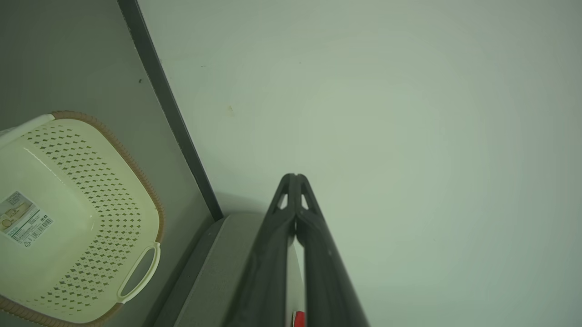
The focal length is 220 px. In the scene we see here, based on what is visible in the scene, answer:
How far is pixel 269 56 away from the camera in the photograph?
0.524 m

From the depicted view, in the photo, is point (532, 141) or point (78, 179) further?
point (532, 141)

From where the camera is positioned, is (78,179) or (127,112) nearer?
(78,179)

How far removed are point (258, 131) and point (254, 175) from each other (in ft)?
0.492

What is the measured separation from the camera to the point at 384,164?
61.3 centimetres

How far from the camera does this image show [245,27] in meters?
0.494

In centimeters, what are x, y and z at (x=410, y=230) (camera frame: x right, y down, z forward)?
(38.9, 18.6, 71.9)

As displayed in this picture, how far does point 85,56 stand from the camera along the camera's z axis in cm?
40.9

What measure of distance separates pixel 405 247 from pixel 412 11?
27.16 inches

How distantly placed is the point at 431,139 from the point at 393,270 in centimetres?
53.5

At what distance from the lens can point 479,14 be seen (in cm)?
41.0

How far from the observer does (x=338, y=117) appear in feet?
1.889

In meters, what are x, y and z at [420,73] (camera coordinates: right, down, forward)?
(0.290, -0.227, 0.488)

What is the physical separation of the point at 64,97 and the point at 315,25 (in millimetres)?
526

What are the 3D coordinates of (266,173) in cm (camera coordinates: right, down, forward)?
(-8.2, 0.0, 70.1)

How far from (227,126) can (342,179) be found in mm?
370

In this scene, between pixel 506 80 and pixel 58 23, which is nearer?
pixel 58 23

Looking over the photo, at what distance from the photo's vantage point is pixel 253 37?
0.505 m

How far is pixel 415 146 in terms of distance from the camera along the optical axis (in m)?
0.569

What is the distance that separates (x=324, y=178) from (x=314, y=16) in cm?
42.0

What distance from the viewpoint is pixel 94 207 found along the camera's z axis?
397mm
